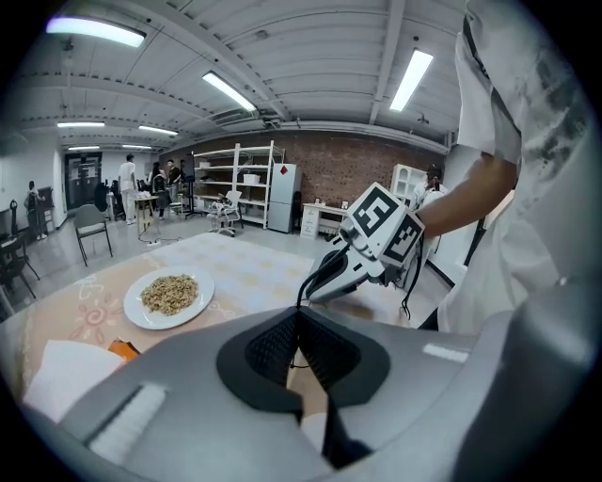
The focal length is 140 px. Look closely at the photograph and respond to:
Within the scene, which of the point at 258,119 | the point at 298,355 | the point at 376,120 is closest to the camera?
the point at 298,355

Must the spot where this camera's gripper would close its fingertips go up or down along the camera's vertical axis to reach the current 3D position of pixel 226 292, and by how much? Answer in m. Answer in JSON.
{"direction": "down", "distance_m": 0.043}

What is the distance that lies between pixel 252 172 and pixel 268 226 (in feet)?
4.90

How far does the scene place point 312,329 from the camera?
8.4 cm

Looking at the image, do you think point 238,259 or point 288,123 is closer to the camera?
point 238,259

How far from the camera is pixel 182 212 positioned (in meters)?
3.44

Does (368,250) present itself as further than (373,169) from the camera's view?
No

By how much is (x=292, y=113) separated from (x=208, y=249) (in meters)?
3.81

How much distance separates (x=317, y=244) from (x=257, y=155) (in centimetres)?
274.9

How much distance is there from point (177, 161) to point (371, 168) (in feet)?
22.50

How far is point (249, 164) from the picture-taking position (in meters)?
3.42

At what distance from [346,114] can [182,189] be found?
4.63 meters

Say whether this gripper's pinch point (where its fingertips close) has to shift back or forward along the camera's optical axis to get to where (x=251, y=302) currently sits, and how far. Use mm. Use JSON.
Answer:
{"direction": "forward", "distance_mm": 101}

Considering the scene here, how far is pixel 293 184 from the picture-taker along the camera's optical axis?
2.86 m

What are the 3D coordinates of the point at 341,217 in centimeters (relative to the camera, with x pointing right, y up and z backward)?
(104.7, 41.8, -303.4)

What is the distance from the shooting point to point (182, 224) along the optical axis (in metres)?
2.77

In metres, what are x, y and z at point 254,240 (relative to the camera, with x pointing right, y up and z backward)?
(-0.761, -0.074, -2.579)

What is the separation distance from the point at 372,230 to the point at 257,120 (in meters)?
3.87

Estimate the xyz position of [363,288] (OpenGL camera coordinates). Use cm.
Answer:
(15.0, -11.4, -27.9)

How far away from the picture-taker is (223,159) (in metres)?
3.56

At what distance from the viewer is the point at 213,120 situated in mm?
2701

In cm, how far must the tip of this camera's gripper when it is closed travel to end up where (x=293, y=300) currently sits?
13.3

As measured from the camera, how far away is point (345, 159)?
2.87 meters

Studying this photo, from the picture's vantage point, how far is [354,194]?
3.00 metres

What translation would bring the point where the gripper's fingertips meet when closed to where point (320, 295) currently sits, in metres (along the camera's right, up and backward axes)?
(0.030, -0.035, -0.092)

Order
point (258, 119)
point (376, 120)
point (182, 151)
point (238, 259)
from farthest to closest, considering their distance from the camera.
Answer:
1. point (182, 151)
2. point (258, 119)
3. point (376, 120)
4. point (238, 259)
